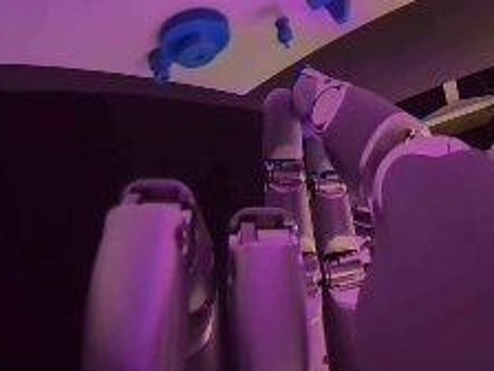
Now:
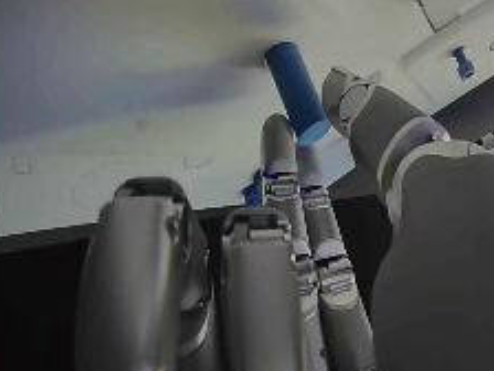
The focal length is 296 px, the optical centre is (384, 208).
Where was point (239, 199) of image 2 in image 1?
[145, 69]
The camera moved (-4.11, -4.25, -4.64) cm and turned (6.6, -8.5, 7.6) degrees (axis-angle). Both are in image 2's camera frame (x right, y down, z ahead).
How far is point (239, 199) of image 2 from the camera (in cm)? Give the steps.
Match in image 1: (145, 69)
Lens distortion: too large to triangulate
Estimated depth ≈ 29.9 cm
